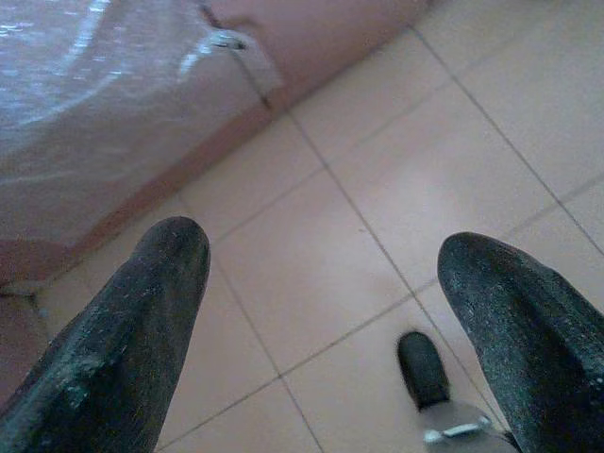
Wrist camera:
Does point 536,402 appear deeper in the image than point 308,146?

nope

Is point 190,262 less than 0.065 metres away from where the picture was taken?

nope

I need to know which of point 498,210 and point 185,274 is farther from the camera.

point 498,210

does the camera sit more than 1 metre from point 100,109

nope

